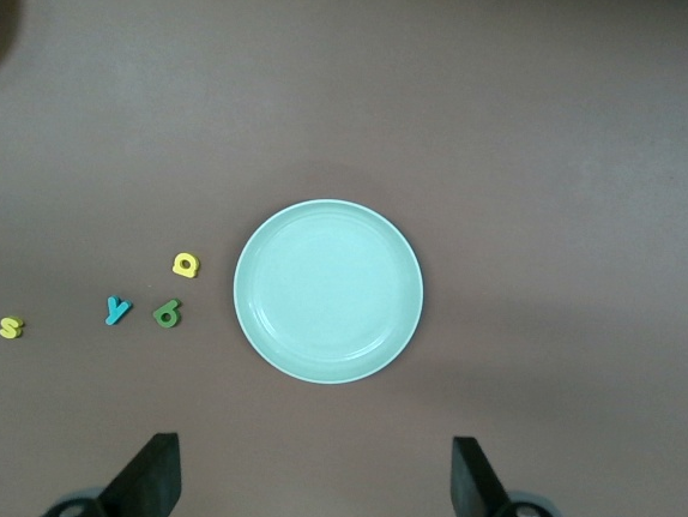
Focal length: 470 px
The plate at pixel (327, 282): how far in front of the fingers, along the direction the hand points? Tell me briefly.
Answer: Close to 34.4 centimetres.
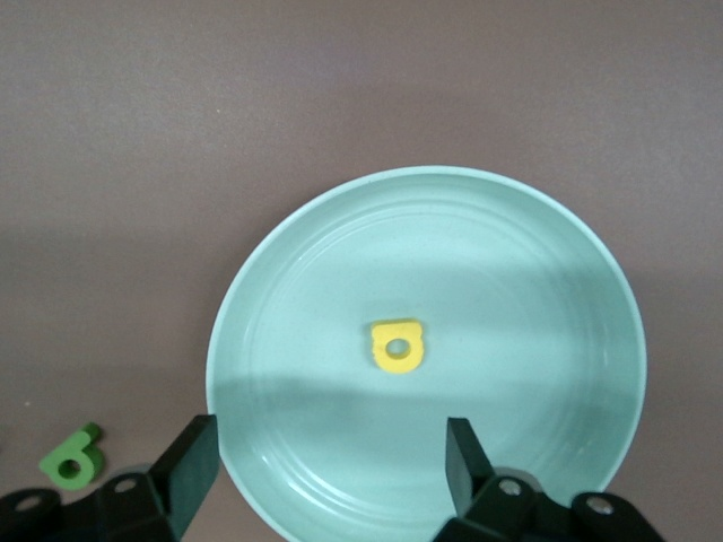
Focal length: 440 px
The plate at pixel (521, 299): how far in front of the fingers, along the direction the hand points? Tell me briefly.
Answer: Close to 5.0 centimetres.
